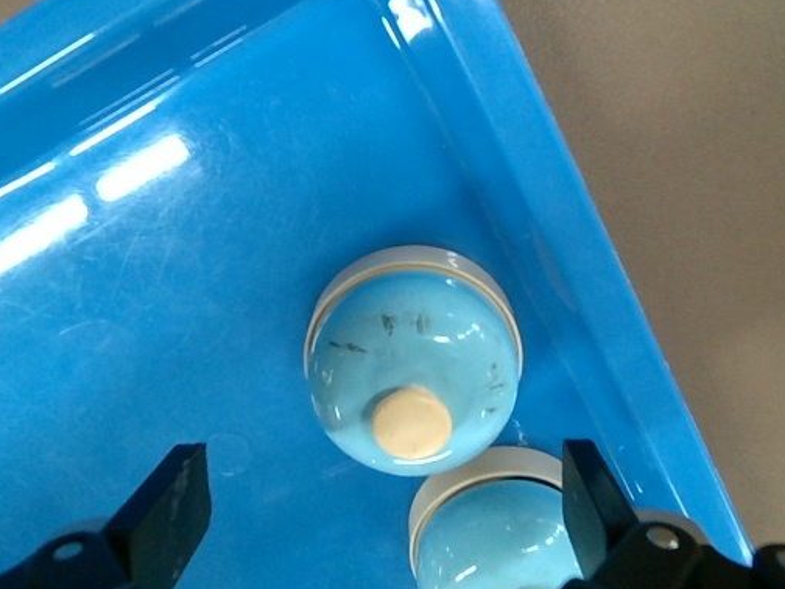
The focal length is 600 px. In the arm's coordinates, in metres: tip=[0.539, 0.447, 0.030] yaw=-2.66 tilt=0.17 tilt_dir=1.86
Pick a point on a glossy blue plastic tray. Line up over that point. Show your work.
Glossy blue plastic tray: at (287, 89)
Going straight down, the gripper lands at: (384, 452)
Gap right in the picture ≈ -0.026 m
Gap up in the picture ≈ 0.095 m
Picture right, in the arm's axes = (cos(yaw), sin(yaw)) = (cos(-2.66), sin(-2.66)) = (-0.886, -0.463)
Picture up, in the arm's axes = (-sin(yaw), cos(yaw)) = (0.463, -0.886)
Move = gap right × picture right + gap up × picture up = -0.026 × (-0.886, -0.463) + 0.095 × (0.463, -0.886) = (0.067, -0.072) m
Goal = tip + move = (0.539, 0.447) + (0.067, -0.072) = (0.606, 0.375) m
Length of the move = √(0.067² + (-0.072)²) = 0.098 m
Lined up before the move (within 0.02 m)? 0.098 ≥ 0.02, so no
